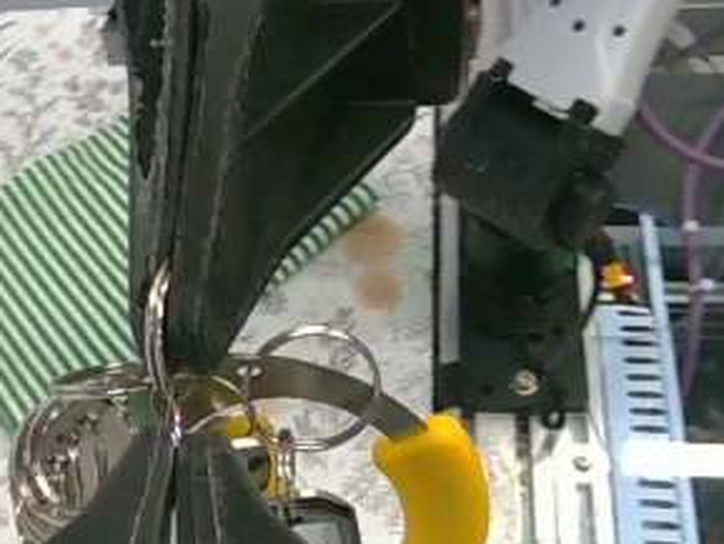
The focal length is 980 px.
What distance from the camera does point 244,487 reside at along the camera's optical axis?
112mm

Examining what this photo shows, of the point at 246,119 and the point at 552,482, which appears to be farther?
the point at 552,482

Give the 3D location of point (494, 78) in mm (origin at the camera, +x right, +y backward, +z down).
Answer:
(64, -514, -96)

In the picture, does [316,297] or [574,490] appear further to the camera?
[316,297]

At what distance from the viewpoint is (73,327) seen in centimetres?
59.9

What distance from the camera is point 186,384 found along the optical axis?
0.484 feet

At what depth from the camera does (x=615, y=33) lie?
0.49 meters

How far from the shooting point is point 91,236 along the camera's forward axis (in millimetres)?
637

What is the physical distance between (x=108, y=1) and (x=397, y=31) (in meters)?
0.73

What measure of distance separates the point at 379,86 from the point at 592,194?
333mm

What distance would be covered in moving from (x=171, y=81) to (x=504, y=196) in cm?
37.8

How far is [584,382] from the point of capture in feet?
1.89

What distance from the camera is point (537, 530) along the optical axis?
532 millimetres

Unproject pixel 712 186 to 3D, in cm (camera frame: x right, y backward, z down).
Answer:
(21.8, -66.5, -5.3)

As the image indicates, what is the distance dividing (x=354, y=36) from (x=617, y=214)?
1.675 ft

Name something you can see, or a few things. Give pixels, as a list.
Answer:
- keyring (66, 442)

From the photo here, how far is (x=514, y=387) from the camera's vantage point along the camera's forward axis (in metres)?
0.57

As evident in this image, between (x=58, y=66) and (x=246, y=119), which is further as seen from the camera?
(x=58, y=66)
